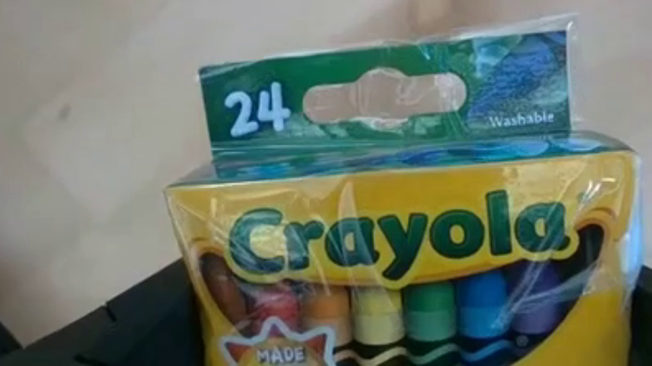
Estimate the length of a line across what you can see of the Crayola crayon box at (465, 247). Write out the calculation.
Actual span ≈ 6.9 cm
Edges: (181, 247), (639, 247)
Apparent span = 639 - 181 = 458 px
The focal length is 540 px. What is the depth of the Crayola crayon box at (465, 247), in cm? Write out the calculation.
Depth = focal length · actual span / apparent span = 540 · 6.9 / 458 = 8.1 cm
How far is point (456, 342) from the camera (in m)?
0.080
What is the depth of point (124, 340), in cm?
6.6
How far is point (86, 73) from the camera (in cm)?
19.7
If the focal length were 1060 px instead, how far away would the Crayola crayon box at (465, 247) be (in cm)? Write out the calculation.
Depth = focal length · actual span / apparent span = 1060 · 6.9 / 458 = 16.0 cm
